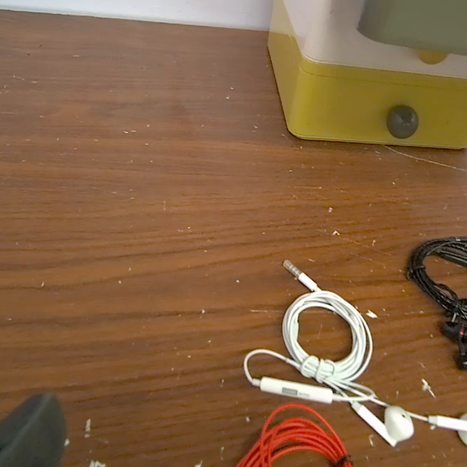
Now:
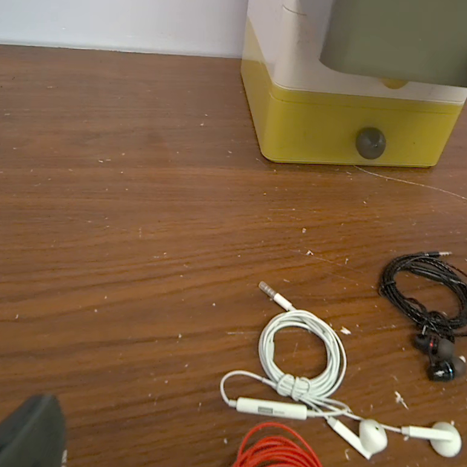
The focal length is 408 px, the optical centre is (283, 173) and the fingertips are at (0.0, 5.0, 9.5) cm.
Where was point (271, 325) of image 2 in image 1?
[296, 305]
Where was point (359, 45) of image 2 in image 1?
[402, 13]
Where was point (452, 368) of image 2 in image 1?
out of view
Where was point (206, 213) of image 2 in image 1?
[231, 188]
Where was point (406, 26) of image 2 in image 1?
out of view
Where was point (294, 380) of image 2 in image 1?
[318, 362]
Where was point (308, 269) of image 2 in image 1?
[334, 249]
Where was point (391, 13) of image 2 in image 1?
out of view
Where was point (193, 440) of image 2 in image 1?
[215, 416]
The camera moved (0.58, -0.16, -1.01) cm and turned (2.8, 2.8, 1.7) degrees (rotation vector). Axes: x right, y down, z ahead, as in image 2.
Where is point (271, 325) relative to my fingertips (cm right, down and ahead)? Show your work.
Same point in image 1: (296, 305)
Lens distortion: small
With the camera's turn undone = (296, 305) rotated by (-2.8, -2.8, -1.7) degrees = (280, 327)
Parallax in x = 280 - 271 = 9 px, too small to triangulate
Depth by eye ≈ 25.3 cm
Right of the camera ≈ -0.8 cm
Down from the camera ≈ 8.8 cm
Offset = (right, down, depth) - fingertips = (-0.8, 8.8, 25.3) - (0.0, 5.0, 9.5) = (-0.8, 3.8, 15.8) cm
Between the fingers? no
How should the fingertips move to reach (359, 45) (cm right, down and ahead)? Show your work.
Same point in image 1: (402, 13)
Lens distortion: small
With the camera's turn undone = (402, 13) rotated by (-2.8, -2.8, -1.7) degrees = (374, 34)
Parallax in x = 374 - 359 = 15 px
Pixels from centre = 374 - 283 = 91 px
Depth = (focal length · move right - pixels from centre · move ahead) / parallax = (408 · 0.58 - 91 · (-1.01)) / 15 = (236.64 - (-91.91)) / 15 = 328.55 / 15 = 21.9 cm
Right of the camera ≈ 4.1 cm
Down from the camera ≈ -6.4 cm
Offset = (right, down, depth) - fingertips = (4.1, -6.4, 21.9) - (0.0, 5.0, 9.5) = (4.1, -11.4, 12.4) cm
Between the fingers? no
